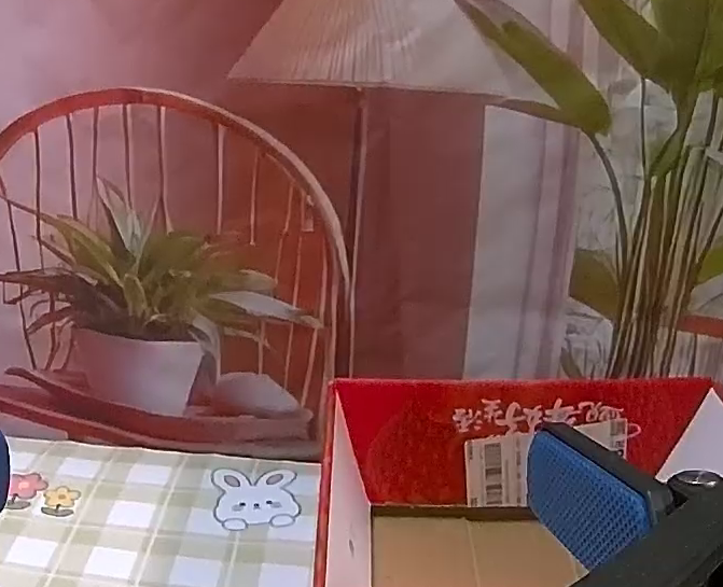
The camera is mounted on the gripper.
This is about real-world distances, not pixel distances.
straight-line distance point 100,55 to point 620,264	0.504 m
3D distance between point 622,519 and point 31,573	0.556 m
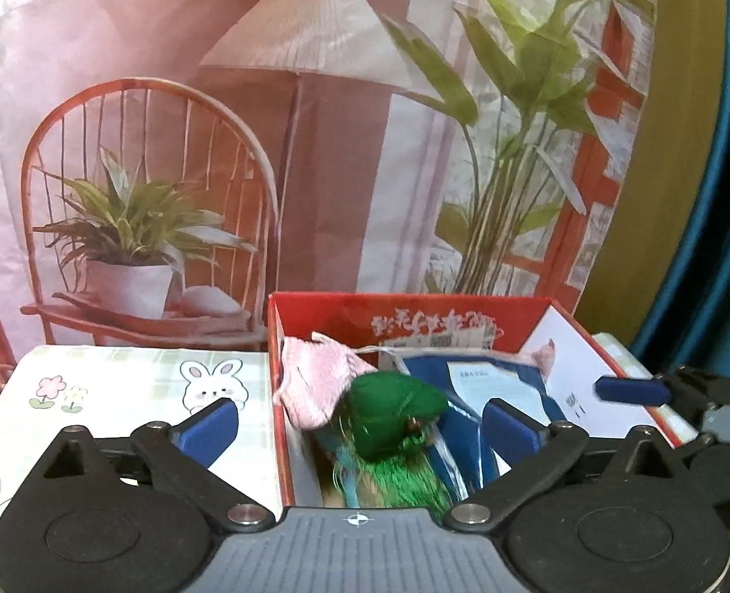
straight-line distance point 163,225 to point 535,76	0.510 m
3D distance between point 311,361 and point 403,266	0.258 m
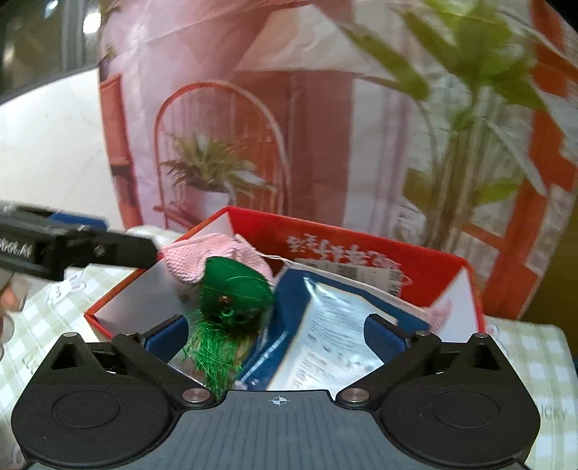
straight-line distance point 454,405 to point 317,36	0.472 m
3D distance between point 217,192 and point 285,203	0.180 m
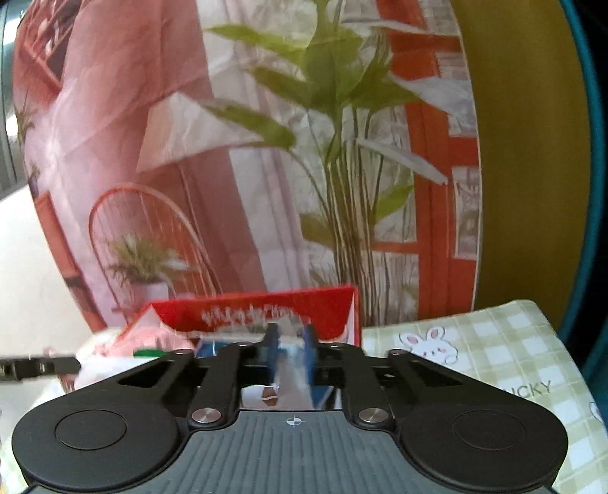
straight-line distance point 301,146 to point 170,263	0.392 m
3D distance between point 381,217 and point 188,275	0.420 m
